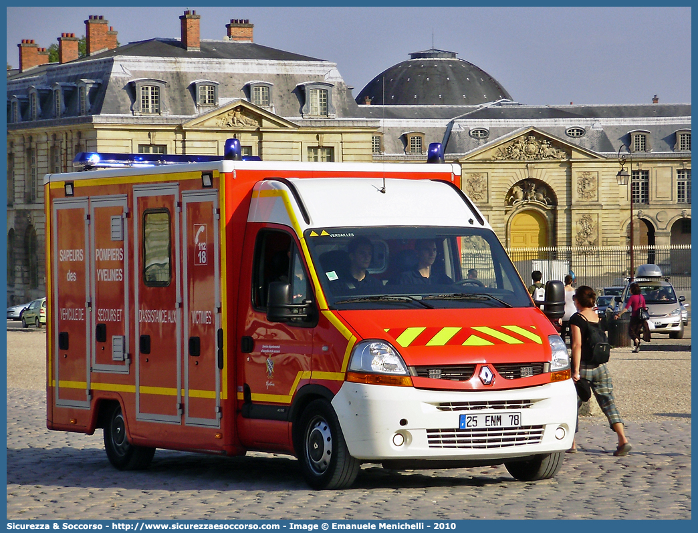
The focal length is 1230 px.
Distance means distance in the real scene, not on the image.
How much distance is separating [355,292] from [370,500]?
5.20ft

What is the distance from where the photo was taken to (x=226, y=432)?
9.66m

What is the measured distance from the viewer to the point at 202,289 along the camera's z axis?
9891mm

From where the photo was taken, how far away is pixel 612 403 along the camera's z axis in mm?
10883

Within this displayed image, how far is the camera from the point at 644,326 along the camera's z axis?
2888 cm

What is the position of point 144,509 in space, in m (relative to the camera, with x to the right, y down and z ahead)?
(-1.39, 1.65, 8.31)

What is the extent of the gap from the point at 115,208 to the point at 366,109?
64.1 m

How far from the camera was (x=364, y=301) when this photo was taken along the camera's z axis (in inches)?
353

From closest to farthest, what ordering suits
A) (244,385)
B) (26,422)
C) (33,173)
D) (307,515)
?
1. (307,515)
2. (244,385)
3. (26,422)
4. (33,173)

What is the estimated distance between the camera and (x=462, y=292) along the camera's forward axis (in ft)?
30.6

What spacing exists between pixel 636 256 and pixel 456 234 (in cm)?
6212

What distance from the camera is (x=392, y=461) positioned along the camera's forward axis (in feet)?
27.8

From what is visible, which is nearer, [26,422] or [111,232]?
[111,232]

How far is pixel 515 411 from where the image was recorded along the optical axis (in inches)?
342

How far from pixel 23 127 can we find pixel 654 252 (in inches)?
1434

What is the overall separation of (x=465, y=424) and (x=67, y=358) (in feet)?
15.2

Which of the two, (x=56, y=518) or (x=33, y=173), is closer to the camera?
(x=56, y=518)

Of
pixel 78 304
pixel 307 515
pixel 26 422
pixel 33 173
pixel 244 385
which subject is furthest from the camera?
pixel 33 173

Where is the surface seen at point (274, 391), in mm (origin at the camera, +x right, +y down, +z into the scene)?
(-567, 954, 9328)

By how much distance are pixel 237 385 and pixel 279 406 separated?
1.88ft

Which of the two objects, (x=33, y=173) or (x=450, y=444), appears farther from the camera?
(x=33, y=173)

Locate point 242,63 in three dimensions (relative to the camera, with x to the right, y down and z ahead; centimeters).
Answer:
(-568, -1081, 6531)

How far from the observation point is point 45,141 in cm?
6731
